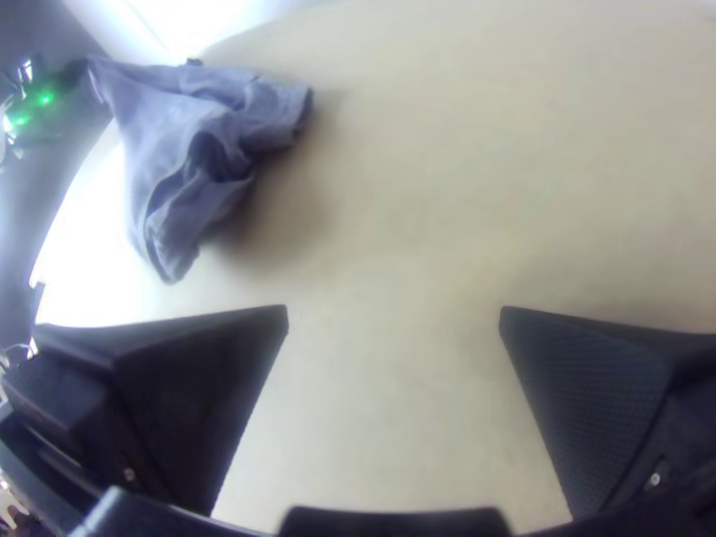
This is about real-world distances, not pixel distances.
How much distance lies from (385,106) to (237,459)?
0.228 meters

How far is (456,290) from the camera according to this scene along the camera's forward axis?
0.453ft

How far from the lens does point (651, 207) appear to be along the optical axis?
4.22 inches

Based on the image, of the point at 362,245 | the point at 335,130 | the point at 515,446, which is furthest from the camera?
the point at 335,130

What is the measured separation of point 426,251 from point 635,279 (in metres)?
0.094

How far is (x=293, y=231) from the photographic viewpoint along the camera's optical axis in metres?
0.193

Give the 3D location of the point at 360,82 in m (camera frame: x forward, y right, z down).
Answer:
(0.227, -0.001, -0.138)

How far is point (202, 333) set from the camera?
69mm

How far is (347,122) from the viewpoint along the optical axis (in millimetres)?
213

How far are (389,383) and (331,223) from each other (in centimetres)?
9.0

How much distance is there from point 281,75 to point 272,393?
0.933 ft

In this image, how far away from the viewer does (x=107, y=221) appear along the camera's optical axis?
36.5 cm

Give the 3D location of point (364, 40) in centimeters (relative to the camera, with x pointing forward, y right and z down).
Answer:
(25.6, 0.1, -20.2)

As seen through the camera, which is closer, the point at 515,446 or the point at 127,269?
the point at 515,446

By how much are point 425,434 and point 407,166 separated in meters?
0.131

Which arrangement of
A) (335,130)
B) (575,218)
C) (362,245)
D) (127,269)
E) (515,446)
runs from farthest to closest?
(127,269), (335,130), (362,245), (575,218), (515,446)

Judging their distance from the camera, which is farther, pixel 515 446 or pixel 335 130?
pixel 335 130

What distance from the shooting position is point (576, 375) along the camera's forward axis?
63mm

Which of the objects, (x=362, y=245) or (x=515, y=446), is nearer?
(x=515, y=446)

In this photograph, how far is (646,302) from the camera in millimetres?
98

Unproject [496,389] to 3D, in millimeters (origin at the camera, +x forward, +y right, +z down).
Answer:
(116, 51, 47)

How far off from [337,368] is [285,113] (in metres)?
0.172

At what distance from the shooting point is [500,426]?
110 millimetres
